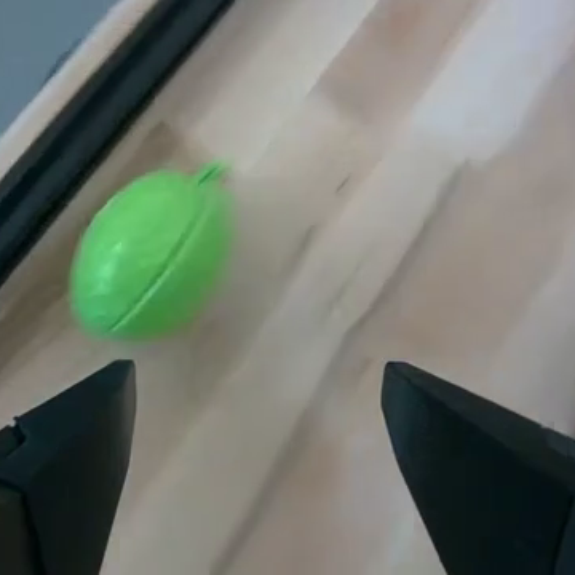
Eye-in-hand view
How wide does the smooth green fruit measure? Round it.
5 centimeters
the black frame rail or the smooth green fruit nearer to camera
The smooth green fruit
